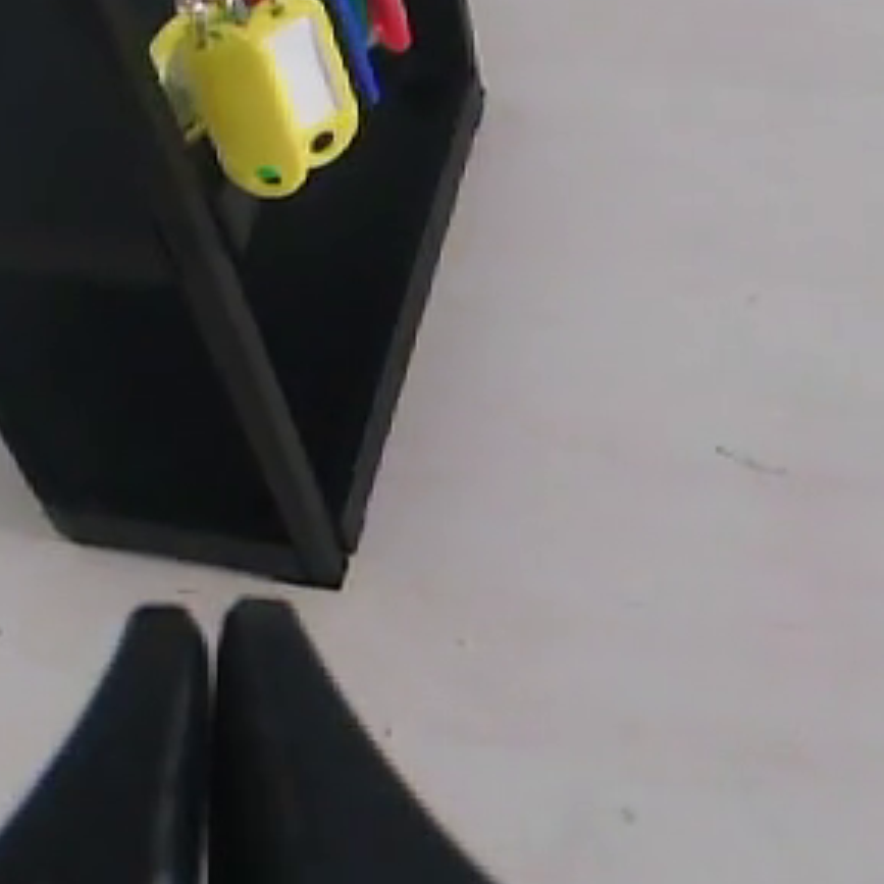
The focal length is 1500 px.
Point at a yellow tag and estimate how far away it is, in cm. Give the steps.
Location: (270, 84)
Edges: (204, 129), (343, 66)
Size in the image = sqrt((343 - 204)**2 + (129 - 66)**2) = 153 px
Physical size ~ 3.6 cm
Distance from the camera = focal length * physical size / size in the image = 1500 * 3.6 / 153 = 35.3 cm
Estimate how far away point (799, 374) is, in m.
0.497
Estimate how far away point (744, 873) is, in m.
0.407
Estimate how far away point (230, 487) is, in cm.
50.8
